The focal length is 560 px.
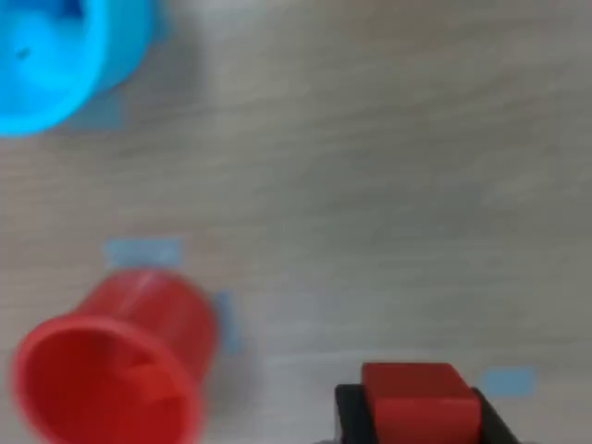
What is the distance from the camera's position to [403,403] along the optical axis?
134mm

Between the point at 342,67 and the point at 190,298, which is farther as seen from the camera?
the point at 190,298

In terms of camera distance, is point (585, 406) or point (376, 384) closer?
point (376, 384)

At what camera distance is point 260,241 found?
31.7cm

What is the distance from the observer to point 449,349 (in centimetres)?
32.8

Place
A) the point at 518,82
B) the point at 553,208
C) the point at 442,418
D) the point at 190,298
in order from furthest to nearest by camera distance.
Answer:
the point at 190,298 > the point at 553,208 > the point at 518,82 > the point at 442,418

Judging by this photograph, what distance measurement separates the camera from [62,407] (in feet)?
0.986

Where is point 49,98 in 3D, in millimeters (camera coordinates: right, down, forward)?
(-120, -62, 280)

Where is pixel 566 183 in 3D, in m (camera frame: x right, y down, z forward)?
(0.136, -0.020, 0.285)

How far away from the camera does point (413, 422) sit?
0.441 feet

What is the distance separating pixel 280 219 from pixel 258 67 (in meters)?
0.082

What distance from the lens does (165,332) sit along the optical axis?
27.3cm

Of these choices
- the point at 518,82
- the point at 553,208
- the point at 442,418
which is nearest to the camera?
the point at 442,418

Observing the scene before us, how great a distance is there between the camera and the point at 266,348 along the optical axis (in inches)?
13.47

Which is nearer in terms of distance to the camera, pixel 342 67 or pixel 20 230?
pixel 342 67

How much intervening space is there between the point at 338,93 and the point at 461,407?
0.184m

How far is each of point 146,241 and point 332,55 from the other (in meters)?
0.147

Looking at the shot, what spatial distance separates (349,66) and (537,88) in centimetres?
9.0

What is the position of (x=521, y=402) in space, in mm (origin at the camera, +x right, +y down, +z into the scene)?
(133, 105, 336)

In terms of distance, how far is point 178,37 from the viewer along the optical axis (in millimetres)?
281

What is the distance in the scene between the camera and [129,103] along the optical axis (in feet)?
0.971

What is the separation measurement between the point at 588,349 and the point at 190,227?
23.2cm
